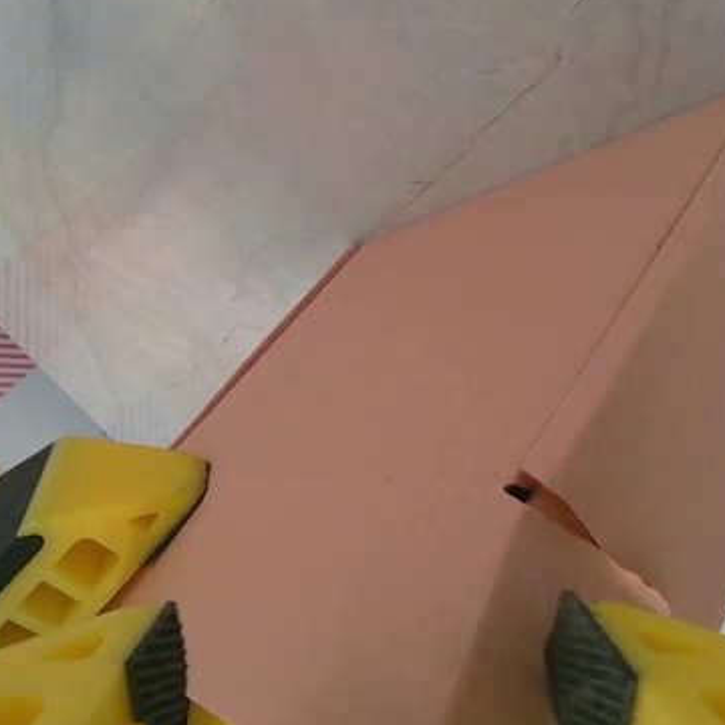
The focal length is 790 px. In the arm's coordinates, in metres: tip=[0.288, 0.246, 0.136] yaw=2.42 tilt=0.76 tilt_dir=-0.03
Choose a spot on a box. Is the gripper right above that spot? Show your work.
Box: pixel (526, 383)
Spot straight below the gripper: (459, 514)
Gap right in the image ≈ -0.005 m, after correcting for the viewing angle (in raw pixels, the point is right of the landing spot)
Gap up in the image ≈ -0.005 m, after correcting for the viewing angle (in raw pixels, the point is above the landing spot)
Image right, in the arm's axes = (cos(yaw), sin(yaw)) = (cos(2.42), sin(2.42)) = (-0.751, 0.661)
Image up, in the arm's axes = (-sin(yaw), cos(yaw)) = (-0.661, -0.751)
Move = gap right × image right + gap up × image up = -0.005 × (-0.751, 0.661) + (-0.005) × (-0.661, -0.751) = (0.007, 0.000) m
New position = tip + move = (0.288, 0.246) + (0.007, 0.000) = (0.295, 0.246) m
Distance to move = √(0.007² + 0.000²) = 0.007 m
Lined up (within 0.02 m)? 0.007 < 0.02, so yes
